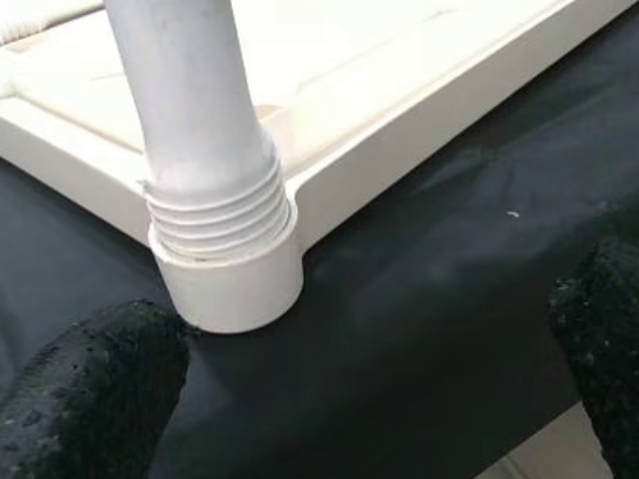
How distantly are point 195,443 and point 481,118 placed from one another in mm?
228

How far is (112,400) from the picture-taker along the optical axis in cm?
7.4

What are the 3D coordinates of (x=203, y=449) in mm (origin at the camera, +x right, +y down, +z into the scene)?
(-38, 69, 201)

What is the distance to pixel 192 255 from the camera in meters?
0.213

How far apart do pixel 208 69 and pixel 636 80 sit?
28.0cm

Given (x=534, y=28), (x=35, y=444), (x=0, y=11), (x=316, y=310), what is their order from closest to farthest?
(x=35, y=444), (x=316, y=310), (x=534, y=28), (x=0, y=11)

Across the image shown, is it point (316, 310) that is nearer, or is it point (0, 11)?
point (316, 310)

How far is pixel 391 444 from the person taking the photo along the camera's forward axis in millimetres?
231

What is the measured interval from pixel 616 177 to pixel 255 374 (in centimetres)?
18.9

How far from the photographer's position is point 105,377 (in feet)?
0.242

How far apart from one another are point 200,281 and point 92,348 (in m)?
0.141

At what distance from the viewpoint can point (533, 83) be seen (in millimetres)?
362

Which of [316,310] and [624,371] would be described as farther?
[316,310]

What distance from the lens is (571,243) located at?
256mm

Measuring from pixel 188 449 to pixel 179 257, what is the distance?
6.5 cm

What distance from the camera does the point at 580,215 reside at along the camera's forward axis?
0.266 m

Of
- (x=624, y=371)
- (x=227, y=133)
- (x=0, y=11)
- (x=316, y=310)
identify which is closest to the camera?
(x=624, y=371)

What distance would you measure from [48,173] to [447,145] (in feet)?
0.681

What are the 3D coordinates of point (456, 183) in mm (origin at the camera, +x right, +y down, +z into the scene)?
(65, -26, 295)

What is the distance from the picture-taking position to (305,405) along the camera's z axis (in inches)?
8.34

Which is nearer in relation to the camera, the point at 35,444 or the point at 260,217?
the point at 35,444

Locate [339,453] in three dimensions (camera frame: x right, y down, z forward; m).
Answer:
(0.007, 0.077, 0.218)

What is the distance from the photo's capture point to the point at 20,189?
0.344 m
